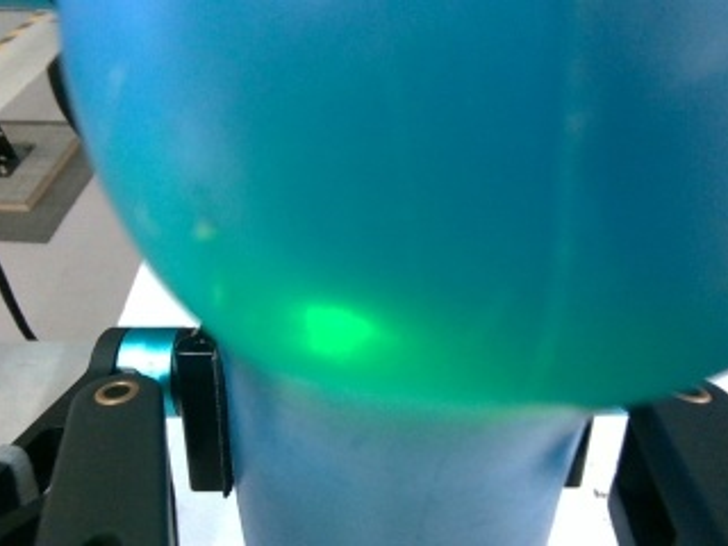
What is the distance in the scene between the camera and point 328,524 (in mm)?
75

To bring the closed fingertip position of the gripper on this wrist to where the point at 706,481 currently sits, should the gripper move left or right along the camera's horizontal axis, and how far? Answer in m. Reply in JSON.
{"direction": "right", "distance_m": 0.043}

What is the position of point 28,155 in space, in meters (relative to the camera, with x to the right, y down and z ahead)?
(-1.270, -0.445, 1.743)

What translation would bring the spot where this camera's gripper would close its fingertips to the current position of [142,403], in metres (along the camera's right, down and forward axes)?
(-0.028, 0.010, -0.047)

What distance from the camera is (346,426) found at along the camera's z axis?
0.203ft

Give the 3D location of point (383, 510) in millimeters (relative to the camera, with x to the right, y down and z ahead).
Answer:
(3, 34, 71)

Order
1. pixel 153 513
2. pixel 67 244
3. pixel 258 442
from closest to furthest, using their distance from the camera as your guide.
pixel 153 513 < pixel 258 442 < pixel 67 244

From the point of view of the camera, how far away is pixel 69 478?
5.3 cm

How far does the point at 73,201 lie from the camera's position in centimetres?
159.7

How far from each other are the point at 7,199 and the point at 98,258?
0.476 metres

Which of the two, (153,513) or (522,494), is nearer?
(153,513)

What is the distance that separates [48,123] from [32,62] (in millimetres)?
860

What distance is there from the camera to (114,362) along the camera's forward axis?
80 mm

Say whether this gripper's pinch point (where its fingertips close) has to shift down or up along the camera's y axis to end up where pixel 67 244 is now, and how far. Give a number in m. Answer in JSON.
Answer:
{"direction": "up", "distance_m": 0.097}

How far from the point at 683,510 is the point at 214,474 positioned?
0.071 meters

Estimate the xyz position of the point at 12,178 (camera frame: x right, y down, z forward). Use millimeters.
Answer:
(-1256, -339, 1639)

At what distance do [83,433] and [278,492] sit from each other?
0.032 metres

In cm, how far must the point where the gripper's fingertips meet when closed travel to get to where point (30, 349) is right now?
37.4

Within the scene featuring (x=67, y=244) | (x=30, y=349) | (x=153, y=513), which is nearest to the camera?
(x=153, y=513)

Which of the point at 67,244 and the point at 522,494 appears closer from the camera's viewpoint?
the point at 522,494

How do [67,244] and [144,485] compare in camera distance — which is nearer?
[144,485]

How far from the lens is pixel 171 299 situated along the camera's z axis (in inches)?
10.40

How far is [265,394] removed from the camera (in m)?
0.066

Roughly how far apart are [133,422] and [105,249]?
158.6 centimetres

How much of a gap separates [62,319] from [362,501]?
142.3 centimetres

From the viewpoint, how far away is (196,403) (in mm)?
83

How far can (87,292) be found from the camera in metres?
1.317
